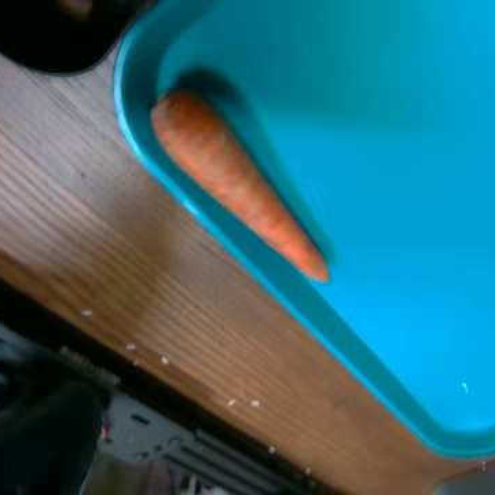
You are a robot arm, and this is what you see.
TCP delta to the carrot @ (200, 143): left 4.7 centimetres, up 2.9 centimetres, forward 11.6 centimetres
